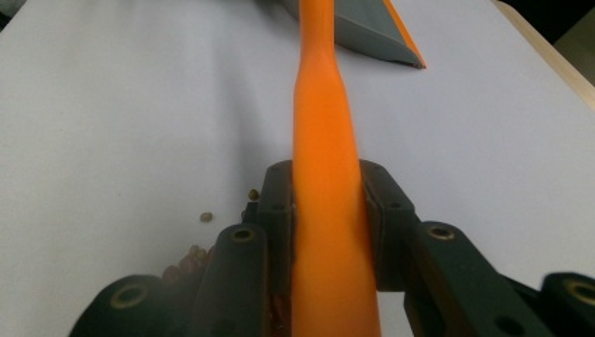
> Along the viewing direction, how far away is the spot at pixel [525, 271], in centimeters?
17.1 centimeters.
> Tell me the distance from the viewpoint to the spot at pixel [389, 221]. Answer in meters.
0.074 meters.
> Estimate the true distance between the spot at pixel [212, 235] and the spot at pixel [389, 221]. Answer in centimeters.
9.6 centimeters.
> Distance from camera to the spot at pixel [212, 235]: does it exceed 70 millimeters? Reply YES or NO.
YES.
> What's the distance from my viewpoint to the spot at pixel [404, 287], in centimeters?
7.5 centimeters.
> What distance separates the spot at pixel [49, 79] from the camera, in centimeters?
17.8 centimeters.
